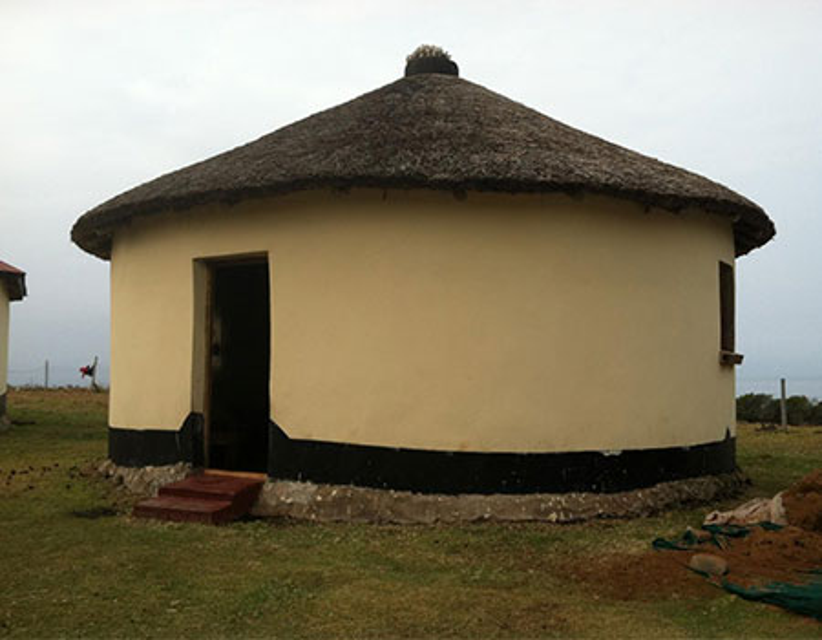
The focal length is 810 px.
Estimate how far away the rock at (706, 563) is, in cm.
521.5
